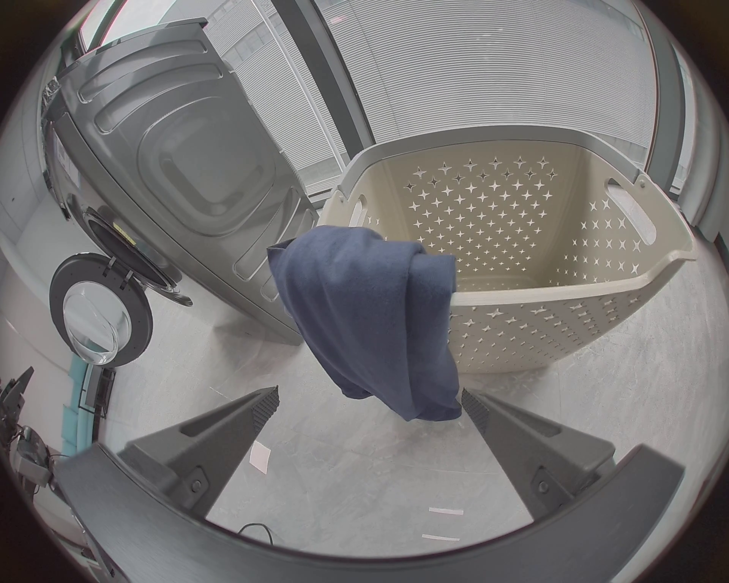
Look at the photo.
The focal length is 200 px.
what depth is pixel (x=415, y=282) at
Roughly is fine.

9cm from the camera.

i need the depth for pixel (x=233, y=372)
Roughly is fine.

Roughly 57cm from the viewpoint.

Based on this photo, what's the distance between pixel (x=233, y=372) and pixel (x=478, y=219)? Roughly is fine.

It's about 82cm.

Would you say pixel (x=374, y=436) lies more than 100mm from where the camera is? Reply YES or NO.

YES

